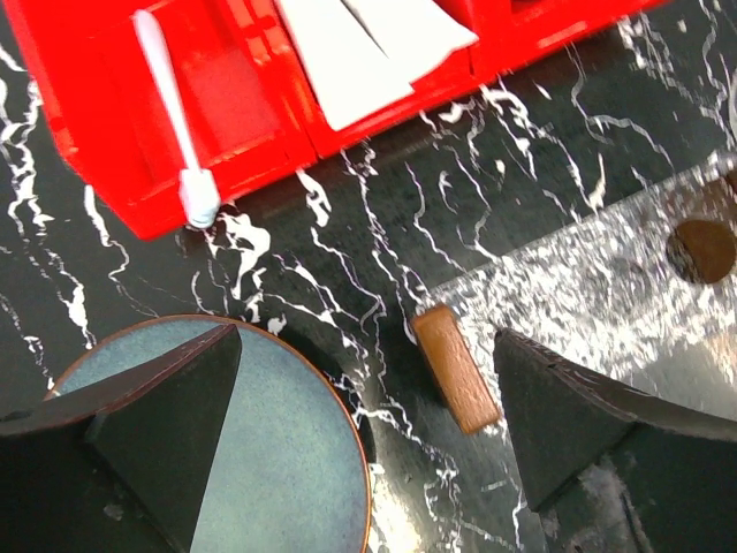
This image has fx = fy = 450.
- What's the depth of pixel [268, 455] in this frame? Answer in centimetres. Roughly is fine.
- 27 centimetres
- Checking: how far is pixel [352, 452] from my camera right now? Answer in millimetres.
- 255 millimetres
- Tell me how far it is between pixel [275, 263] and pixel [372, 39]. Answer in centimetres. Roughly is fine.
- 15 centimetres
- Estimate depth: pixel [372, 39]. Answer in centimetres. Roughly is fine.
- 26 centimetres
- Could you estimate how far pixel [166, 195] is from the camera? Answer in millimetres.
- 262 millimetres
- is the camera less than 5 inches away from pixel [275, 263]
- nope
